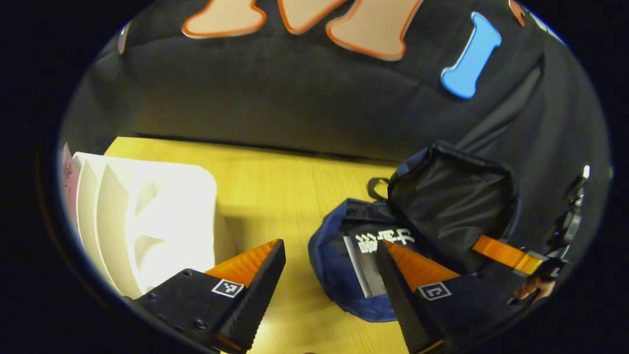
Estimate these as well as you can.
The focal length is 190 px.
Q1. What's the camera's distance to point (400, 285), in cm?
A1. 7.8 centimetres

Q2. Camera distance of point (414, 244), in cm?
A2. 30.1 centimetres

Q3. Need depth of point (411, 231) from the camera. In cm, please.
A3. 31.9 centimetres

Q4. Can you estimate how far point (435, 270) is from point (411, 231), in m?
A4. 0.270 metres

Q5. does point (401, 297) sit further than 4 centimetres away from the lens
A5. yes

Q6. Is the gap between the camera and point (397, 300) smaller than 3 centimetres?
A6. no

